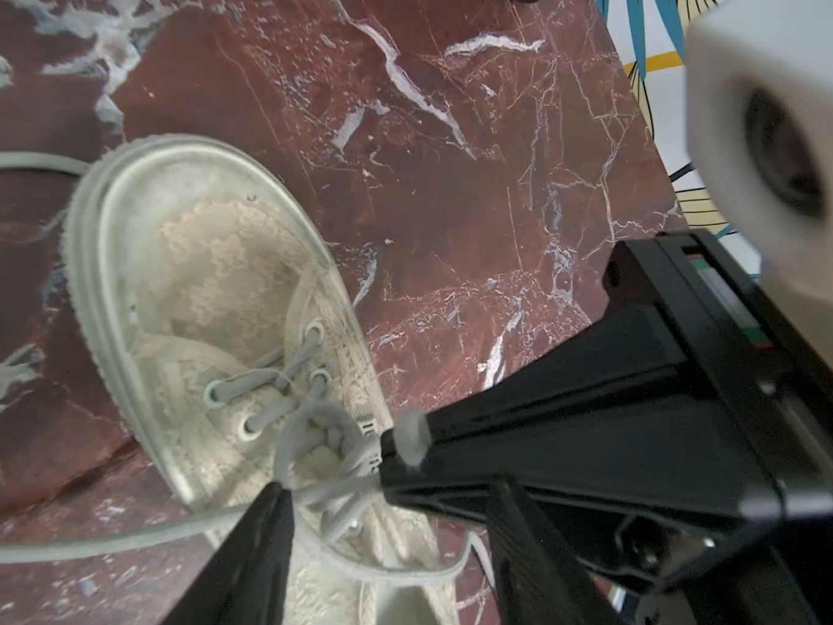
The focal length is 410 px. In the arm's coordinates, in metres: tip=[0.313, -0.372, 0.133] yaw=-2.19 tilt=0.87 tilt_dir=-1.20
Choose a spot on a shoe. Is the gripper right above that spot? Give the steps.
Shoe: at (149, 256)
Going straight down, the gripper lands at: (303, 456)
Offset right in the picture: about -0.051 m
Offset up in the picture: about 0.062 m
Picture right, in the arm's axes = (cos(yaw), sin(yaw)) = (cos(-2.19), sin(-2.19)) = (-0.580, -0.814)
Picture up, in the arm's axes = (-sin(yaw), cos(yaw)) = (0.814, -0.580)
Move = offset right * picture right + offset up * picture up = -0.051 * (-0.580, -0.814) + 0.062 * (0.814, -0.580) = (0.080, 0.006) m
Goal = tip + move = (0.313, -0.372) + (0.080, 0.006) = (0.393, -0.366) m
Distance to move = sqrt(0.080^2 + 0.006^2) = 0.080 m
Lined up (within 0.02 m)? 0.080 >= 0.02, so no
